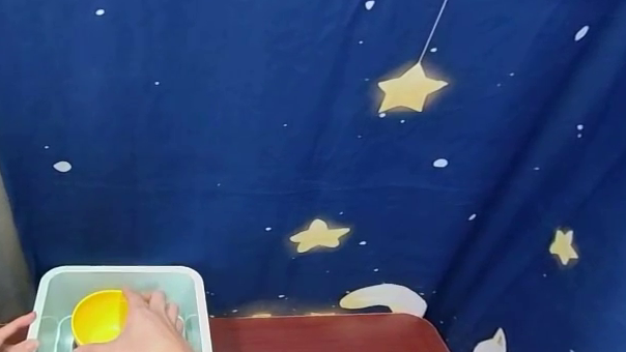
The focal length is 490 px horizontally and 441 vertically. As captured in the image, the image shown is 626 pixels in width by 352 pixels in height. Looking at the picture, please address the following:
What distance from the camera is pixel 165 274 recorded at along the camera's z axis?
632 millimetres

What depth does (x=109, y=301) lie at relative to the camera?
590 mm

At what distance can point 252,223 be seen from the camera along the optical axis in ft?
2.033

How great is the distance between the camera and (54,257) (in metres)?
0.580

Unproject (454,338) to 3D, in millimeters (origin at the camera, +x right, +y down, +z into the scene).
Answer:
(211, 280, 820)

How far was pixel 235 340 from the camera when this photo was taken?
0.743m

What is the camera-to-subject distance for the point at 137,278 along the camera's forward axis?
2.068ft

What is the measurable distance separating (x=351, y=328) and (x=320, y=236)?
24.2 cm

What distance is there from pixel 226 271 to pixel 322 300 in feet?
0.635

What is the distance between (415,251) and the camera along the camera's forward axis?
76.0cm

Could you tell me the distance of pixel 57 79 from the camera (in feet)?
1.381

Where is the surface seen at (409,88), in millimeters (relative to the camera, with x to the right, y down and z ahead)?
(97, -101, 551)

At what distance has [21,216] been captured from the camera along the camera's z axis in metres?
0.518

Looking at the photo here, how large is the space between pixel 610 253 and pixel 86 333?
0.572 m

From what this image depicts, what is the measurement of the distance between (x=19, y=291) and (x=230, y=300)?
306 millimetres

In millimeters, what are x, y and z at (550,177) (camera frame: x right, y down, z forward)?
(271, 4, 656)
